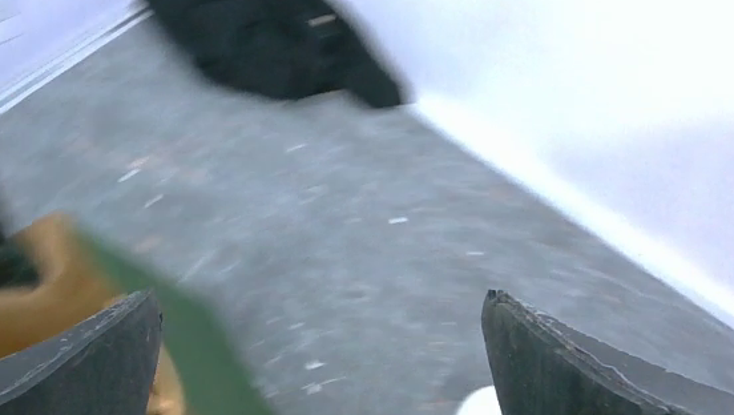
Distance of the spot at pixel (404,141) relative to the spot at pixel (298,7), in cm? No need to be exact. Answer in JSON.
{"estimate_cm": 23}
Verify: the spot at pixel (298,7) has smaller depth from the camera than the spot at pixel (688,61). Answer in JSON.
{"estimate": false}
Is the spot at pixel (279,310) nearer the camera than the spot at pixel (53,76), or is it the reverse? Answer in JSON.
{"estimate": "spot at pixel (279,310)"}
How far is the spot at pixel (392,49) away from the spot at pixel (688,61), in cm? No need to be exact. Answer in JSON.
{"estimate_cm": 35}
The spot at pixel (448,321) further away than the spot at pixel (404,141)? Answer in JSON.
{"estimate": false}
